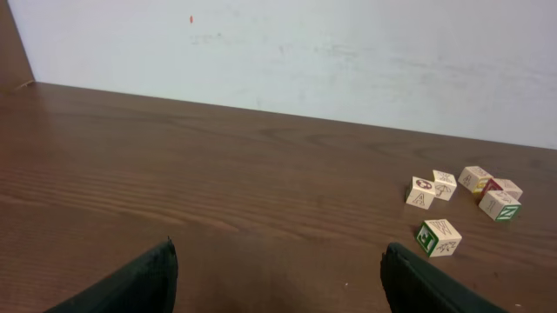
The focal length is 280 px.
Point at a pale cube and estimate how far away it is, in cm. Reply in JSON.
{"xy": [501, 207], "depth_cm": 37.6}
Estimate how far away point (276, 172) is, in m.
0.426
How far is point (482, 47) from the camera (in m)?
0.521
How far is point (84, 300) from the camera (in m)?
0.058
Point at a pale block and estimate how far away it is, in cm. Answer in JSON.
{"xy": [420, 192], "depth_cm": 38.1}
